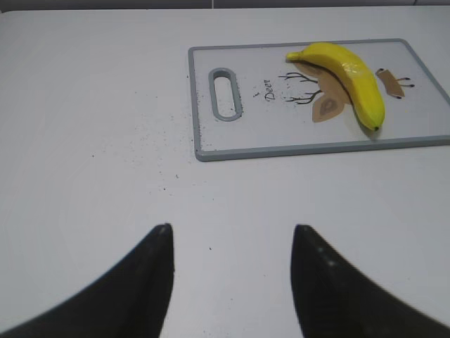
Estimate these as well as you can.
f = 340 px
Which way should I jog the tool to line it up with the cutting board @ column 210, row 152, left or right? -> Left.
Can you tell how far the cutting board @ column 210, row 152 is from the camera? -> Around 16.6 inches.
